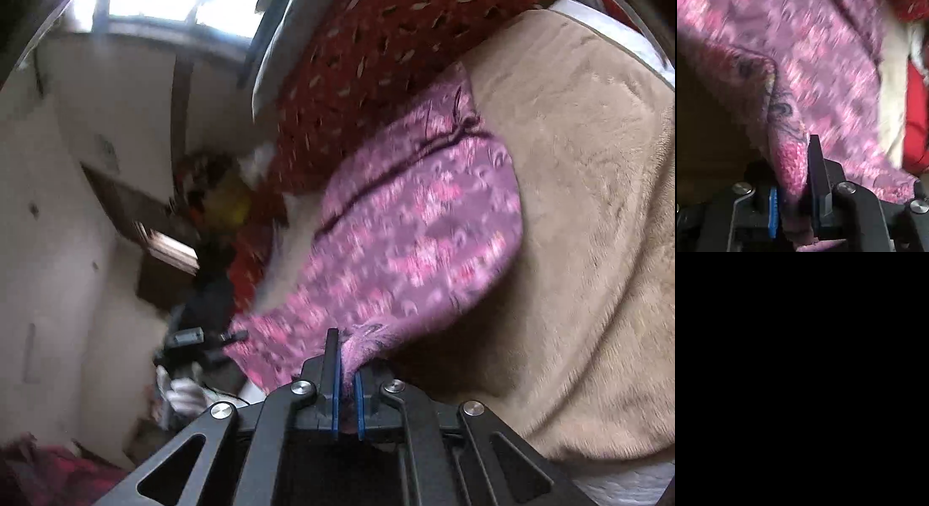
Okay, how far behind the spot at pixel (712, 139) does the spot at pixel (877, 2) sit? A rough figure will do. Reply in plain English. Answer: Looks like 314 millimeters.
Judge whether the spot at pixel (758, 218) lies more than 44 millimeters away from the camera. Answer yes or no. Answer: Yes.
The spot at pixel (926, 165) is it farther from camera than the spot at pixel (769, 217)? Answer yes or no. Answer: Yes.
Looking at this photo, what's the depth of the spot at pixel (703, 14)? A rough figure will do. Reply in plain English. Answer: The spot at pixel (703, 14) sits about 174 millimeters away.
